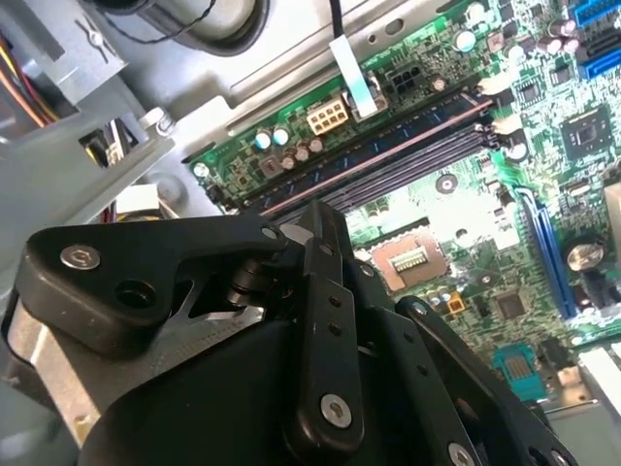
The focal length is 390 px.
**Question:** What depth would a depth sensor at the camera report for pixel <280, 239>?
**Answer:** 4.5 inches

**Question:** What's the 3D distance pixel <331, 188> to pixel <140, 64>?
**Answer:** 4.8 inches

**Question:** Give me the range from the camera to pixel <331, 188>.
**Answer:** 8.5 inches

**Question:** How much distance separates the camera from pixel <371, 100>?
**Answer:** 6.8 inches

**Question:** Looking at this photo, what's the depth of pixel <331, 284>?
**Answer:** 3.9 inches

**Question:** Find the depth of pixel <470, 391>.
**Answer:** 3.7 inches

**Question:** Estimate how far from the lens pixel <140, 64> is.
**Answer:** 8.0 inches

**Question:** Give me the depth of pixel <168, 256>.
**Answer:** 3.2 inches

